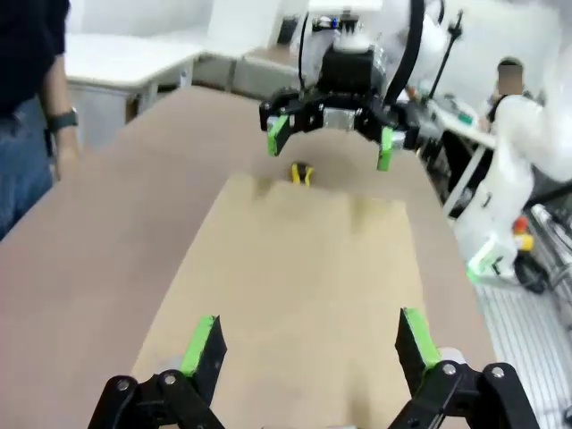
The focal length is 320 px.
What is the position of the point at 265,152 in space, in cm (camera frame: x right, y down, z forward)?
(-3.5, -11.4, 54.2)

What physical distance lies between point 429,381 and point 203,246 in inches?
7.37

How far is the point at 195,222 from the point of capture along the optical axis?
0.374 m

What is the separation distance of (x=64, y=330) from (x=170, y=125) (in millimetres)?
414

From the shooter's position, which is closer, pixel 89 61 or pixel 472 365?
pixel 472 365

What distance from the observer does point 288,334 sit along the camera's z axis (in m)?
0.191

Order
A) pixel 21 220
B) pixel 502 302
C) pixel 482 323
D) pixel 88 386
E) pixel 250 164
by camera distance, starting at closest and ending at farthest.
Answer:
pixel 88 386 → pixel 21 220 → pixel 482 323 → pixel 250 164 → pixel 502 302

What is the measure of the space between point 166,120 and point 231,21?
1373 mm

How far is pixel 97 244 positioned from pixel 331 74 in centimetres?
30.1

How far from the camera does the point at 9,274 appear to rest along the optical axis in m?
0.240

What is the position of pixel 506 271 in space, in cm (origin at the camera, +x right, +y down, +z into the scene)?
(53.4, 12.6, 65.6)

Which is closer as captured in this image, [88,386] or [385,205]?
[88,386]

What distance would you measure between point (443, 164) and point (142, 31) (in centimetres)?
221.9

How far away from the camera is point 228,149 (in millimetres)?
519

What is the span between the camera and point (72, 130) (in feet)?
1.449

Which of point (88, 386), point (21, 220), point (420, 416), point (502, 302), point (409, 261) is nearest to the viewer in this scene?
point (420, 416)

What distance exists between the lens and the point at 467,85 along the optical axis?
2653 millimetres

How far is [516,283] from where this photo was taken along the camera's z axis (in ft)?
2.104

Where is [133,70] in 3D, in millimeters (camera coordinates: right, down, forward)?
(-429, -419, 774)

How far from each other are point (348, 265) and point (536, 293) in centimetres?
74.3

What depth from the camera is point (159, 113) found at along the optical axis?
1.864ft

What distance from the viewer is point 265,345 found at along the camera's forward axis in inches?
7.17
